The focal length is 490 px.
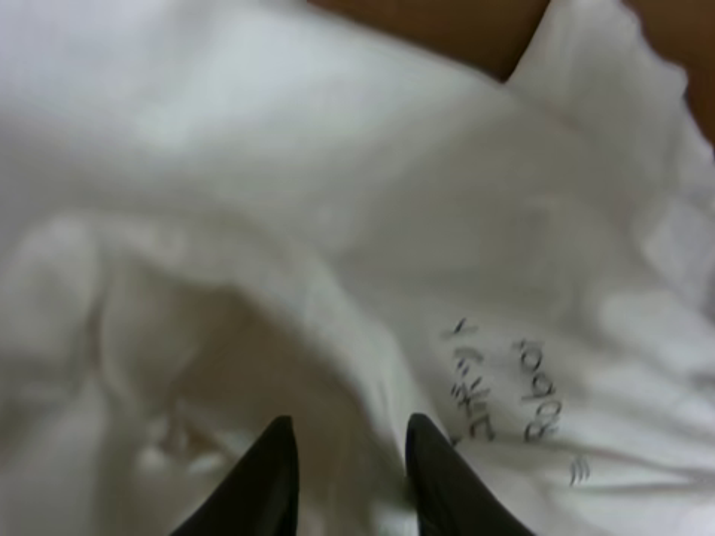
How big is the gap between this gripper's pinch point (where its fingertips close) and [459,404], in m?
0.092

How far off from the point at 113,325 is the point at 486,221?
0.465 ft

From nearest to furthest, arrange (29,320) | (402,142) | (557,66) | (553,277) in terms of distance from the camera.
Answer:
(29,320) → (402,142) → (553,277) → (557,66)

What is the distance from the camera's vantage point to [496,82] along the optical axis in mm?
213

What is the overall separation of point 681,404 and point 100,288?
0.832 ft

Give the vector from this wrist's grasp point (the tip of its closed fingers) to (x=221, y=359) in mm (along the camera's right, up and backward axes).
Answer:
(-38, 8, -43)

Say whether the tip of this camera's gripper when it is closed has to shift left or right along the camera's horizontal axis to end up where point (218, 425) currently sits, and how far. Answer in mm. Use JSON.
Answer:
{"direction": "left", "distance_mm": 38}

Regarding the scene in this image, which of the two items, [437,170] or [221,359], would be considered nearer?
[221,359]

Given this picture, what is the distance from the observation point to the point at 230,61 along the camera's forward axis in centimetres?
15.4

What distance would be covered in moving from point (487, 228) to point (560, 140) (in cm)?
6.7

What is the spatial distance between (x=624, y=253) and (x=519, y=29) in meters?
0.119

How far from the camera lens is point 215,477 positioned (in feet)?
0.431

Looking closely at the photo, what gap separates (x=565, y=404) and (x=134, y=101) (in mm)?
191

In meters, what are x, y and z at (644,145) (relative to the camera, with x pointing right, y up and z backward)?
(0.160, 0.069, -0.268)

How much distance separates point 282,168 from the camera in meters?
0.162

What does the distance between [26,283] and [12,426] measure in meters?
0.034

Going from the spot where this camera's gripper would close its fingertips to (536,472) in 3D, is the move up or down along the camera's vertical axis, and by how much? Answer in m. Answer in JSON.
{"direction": "down", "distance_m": 0.046}

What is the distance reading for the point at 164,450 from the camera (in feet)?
0.423

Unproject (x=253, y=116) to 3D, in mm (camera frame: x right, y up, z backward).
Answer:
(-34, 50, -159)

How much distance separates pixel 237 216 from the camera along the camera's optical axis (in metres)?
0.151

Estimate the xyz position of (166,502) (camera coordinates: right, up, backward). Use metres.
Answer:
(-0.050, -0.062, -0.126)

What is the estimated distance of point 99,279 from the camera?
12.8cm

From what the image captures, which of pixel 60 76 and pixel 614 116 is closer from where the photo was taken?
pixel 60 76

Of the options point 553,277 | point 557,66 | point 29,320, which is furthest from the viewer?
point 557,66

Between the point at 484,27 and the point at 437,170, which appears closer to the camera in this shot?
the point at 437,170

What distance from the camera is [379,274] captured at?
172 millimetres

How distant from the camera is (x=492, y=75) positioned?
8.42 inches
